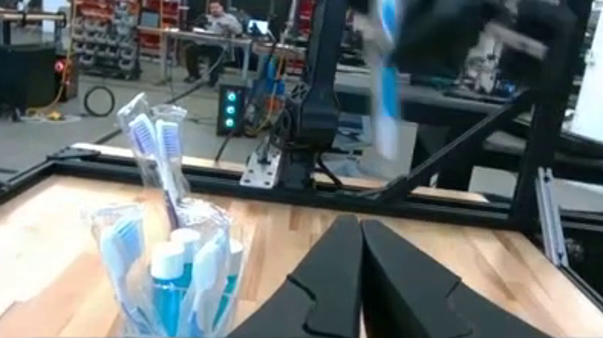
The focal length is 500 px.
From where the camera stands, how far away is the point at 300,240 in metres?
0.658

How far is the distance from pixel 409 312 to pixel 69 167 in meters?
0.815

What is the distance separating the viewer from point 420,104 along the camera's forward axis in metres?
1.123

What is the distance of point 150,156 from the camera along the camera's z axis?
392 millimetres

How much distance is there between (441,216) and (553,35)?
0.461m

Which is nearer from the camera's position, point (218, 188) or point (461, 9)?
point (461, 9)

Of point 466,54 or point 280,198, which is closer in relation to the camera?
point 466,54

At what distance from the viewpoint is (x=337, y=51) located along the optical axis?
0.690 m

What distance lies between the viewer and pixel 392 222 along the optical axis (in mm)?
763

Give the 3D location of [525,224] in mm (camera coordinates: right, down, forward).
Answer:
(352, 86, 770)

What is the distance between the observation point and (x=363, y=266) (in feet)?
0.277

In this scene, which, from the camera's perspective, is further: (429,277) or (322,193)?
(322,193)

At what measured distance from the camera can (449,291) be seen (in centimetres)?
7.1

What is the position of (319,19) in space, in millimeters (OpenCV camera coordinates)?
(24, -204, 666)

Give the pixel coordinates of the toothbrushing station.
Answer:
[170,273]

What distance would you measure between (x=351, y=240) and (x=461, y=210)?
746 mm

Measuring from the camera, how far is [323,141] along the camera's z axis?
29.59 inches
